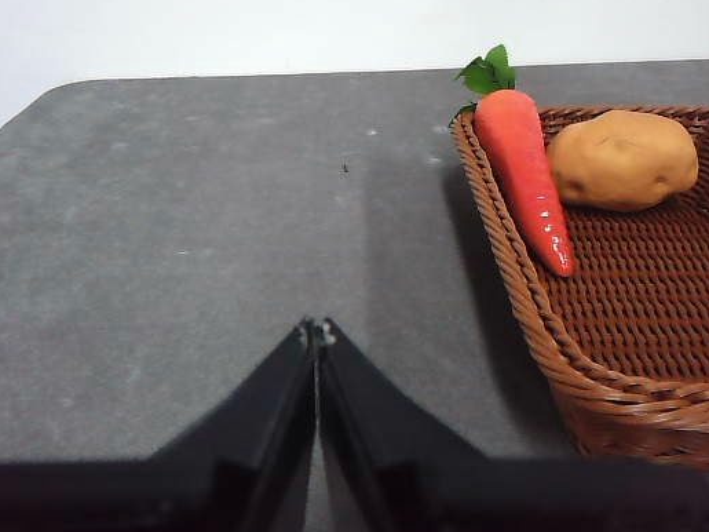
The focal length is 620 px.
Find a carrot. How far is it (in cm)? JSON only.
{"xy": [505, 116], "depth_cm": 42.3}
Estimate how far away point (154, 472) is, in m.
0.06
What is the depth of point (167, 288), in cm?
38.0
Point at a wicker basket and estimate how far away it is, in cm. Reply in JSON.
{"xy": [638, 339], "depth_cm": 31.1}
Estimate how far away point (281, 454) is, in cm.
8.9
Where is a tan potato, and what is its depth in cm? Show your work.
Position in the image: (622, 160)
Opposite edges: (622, 110), (622, 210)
Span in the image = 210 - 110 = 100 px
Physical span ~ 6.6 cm
Distance = focal length * physical span / span in the image = 620 * 6.6 / 100 = 40.9 cm
